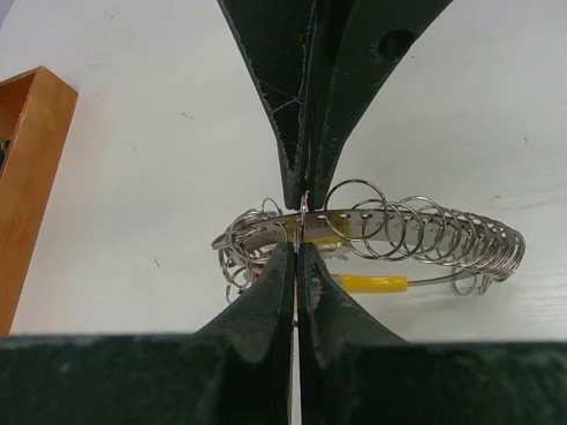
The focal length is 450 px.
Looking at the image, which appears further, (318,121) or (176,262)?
(176,262)

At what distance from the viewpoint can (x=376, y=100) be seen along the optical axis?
317mm

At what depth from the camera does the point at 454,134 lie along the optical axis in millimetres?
280

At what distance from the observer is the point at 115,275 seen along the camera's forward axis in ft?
1.177

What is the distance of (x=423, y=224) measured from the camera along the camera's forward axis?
0.163 metres

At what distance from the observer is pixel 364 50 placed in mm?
91

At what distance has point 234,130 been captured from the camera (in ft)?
1.203

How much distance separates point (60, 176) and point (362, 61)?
16.64 inches

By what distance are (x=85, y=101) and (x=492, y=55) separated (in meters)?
0.401

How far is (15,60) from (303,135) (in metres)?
0.629

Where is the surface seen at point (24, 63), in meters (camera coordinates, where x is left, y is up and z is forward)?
(0.334, 0.193, 0.584)

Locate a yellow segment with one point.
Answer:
[371,282]

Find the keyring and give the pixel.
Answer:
(423, 233)

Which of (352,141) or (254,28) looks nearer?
(254,28)

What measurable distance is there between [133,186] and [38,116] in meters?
0.139

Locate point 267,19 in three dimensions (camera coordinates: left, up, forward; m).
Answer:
(0.003, 0.035, 0.081)

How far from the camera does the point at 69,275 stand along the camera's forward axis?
0.382 m

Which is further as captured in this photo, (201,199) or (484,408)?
(201,199)

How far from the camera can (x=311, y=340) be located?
0.244ft
